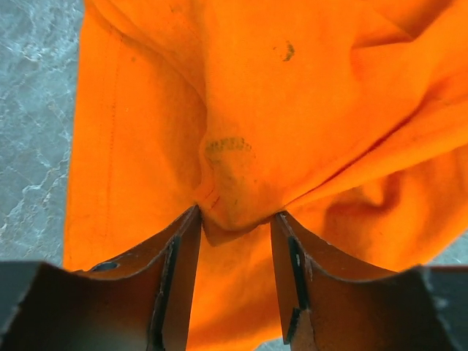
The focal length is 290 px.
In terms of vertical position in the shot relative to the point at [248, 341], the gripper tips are further up.
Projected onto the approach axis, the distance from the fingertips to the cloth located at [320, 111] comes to 24 millimetres.
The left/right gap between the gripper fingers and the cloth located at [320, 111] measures 39 millimetres right.
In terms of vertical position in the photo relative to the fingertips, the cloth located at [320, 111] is further up.
